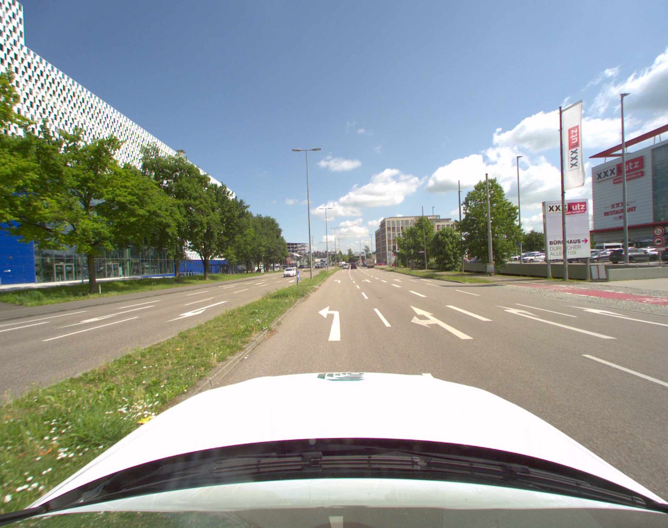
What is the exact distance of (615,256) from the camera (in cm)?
3304

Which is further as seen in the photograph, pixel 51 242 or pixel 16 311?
pixel 51 242

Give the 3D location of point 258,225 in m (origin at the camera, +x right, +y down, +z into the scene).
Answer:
(-19.83, -9.96, 75.06)

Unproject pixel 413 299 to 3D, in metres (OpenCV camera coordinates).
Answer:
(3.53, 1.57, 12.55)

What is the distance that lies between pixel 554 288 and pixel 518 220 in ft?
48.0

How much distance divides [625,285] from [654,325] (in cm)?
1123

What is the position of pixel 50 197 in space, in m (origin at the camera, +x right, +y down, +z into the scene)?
(-18.76, -4.35, 19.11)

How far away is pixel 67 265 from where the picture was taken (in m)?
37.8

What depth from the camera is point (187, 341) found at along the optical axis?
5629 millimetres

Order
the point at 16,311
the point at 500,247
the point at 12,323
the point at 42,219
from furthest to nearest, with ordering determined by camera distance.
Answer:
the point at 500,247, the point at 42,219, the point at 16,311, the point at 12,323

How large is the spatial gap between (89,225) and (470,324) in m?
23.9

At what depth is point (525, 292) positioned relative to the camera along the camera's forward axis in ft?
50.5

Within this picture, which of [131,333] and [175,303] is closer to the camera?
[131,333]

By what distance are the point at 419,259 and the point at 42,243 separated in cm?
5359

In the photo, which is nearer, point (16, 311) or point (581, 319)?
point (581, 319)

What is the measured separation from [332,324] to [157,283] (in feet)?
115

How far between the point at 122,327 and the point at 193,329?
3.38 m

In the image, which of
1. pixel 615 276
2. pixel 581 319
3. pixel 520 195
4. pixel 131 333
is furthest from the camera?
pixel 520 195

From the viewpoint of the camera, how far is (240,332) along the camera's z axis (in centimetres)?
605

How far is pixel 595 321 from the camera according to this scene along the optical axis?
7585 millimetres

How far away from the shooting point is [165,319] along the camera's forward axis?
9.42m

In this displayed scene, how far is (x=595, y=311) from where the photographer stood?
9213mm

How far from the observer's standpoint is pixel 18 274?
1261 inches
